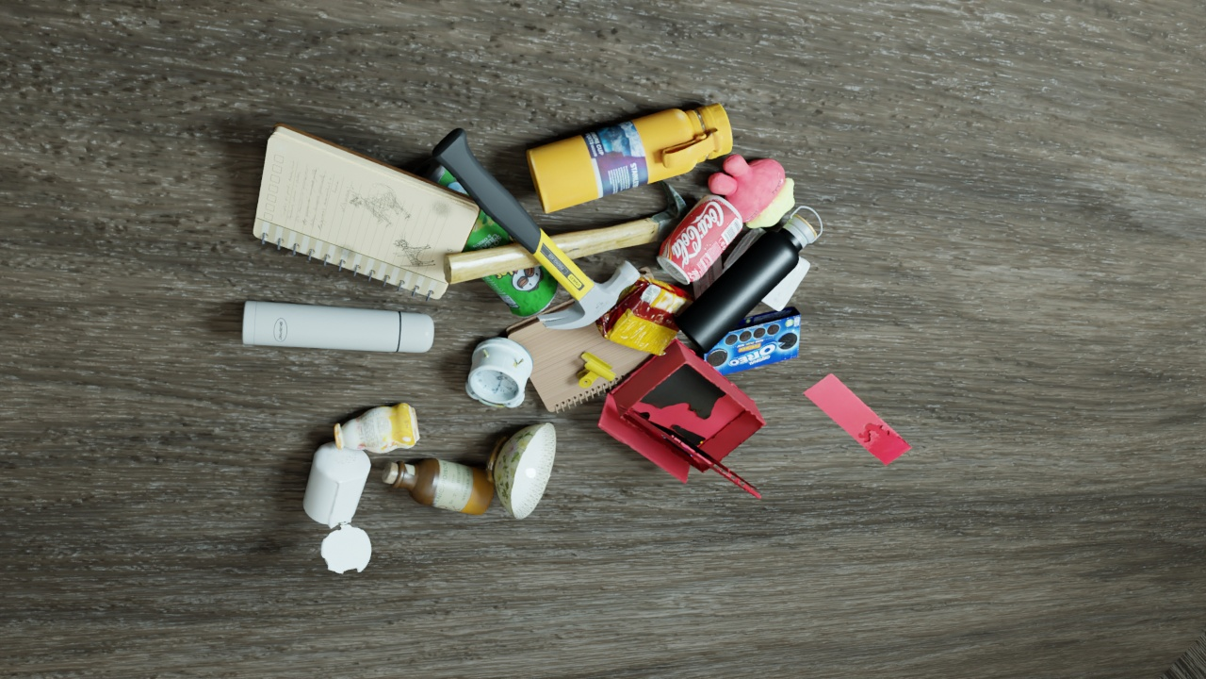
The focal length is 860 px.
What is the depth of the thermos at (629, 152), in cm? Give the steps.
Opposite edges: (533, 182), (730, 124)
True size parallel to the image plane ≈ 23.8 cm
Apparent size = √((730 − 533)² + (182 − 124)²) = 205 px
Depth = focal length × true size ÷ apparent size = 860 × 23.8 ÷ 205 = 99.8 cm
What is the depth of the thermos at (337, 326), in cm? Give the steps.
Opposite edges: (242, 323), (434, 333)
True size parallel to the image plane ≈ 23.7 cm
Apparent size = √((434 − 242)² + (333 − 323)²) = 192 px
Depth = focal length × true size ÷ apparent size = 860 × 23.7 ÷ 192 = 106.2 cm
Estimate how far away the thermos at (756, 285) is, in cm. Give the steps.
Opposite edges: (688, 338), (817, 212)
True size parallel to the image plane ≈ 23.5 cm
Apparent size = √((817 − 688)² + (338 − 212)²) = 180 px
Depth = focal length × true size ÷ apparent size = 860 × 23.5 ÷ 180 = 112.3 cm
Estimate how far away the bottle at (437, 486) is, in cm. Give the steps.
Opposite edges: (382, 472), (493, 496)
True size parallel to the image plane ≈ 16.4 cm
Apparent size = √((493 − 382)² + (496 − 472)²) = 114 px
Depth = focal length × true size ÷ apparent size = 860 × 16.4 ÷ 114 = 123.7 cm
